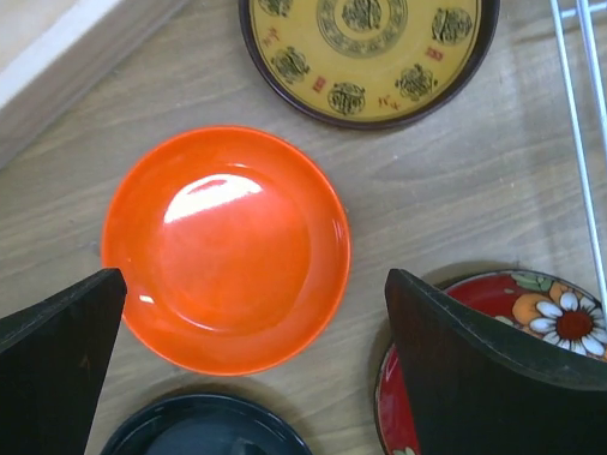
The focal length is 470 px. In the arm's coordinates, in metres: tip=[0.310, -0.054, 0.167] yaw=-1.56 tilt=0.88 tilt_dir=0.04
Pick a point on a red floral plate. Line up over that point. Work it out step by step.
Red floral plate: pixel (540, 304)
Spot straight below the gripper: (273, 250)
Error right in the picture ≈ 0.163 m
Error up in the picture ≈ -0.033 m
Picture right, in the arm's axes = (cos(yaw), sin(yaw)) = (cos(-1.56), sin(-1.56)) = (0.011, -1.000)
Picture up, in the arm's axes = (-sin(yaw), cos(yaw)) = (1.000, 0.011)
Move = error right * picture right + error up * picture up = 0.163 * (0.011, -1.000) + (-0.033) * (1.000, 0.011) = (-0.031, -0.163) m
Goal = tip + move = (0.310, -0.054) + (-0.031, -0.163) = (0.279, -0.217) m
Distance to move = sqrt((-0.031)^2 + (-0.163)^2) = 0.166 m
Lined up to begin with (within 0.02 m)? 0.166 >= 0.02, so no
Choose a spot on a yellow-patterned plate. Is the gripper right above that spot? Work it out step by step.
Yellow-patterned plate: pixel (370, 21)
Spot straight below the gripper: (273, 250)
Error right in the picture ≈ 0.061 m
Error up in the picture ≈ 0.140 m
Picture right, in the arm's axes = (cos(yaw), sin(yaw)) = (cos(-1.56), sin(-1.56)) = (0.011, -1.000)
Picture up, in the arm's axes = (-sin(yaw), cos(yaw)) = (1.000, 0.011)
Move = error right * picture right + error up * picture up = 0.061 * (0.011, -1.000) + 0.140 * (1.000, 0.011) = (0.141, -0.059) m
Goal = tip + move = (0.310, -0.054) + (0.141, -0.059) = (0.451, -0.113) m
Distance to move = sqrt(0.141^2 + (-0.059)^2) = 0.153 m
Lined up (within 0.02 m)? 0.153 >= 0.02, so no
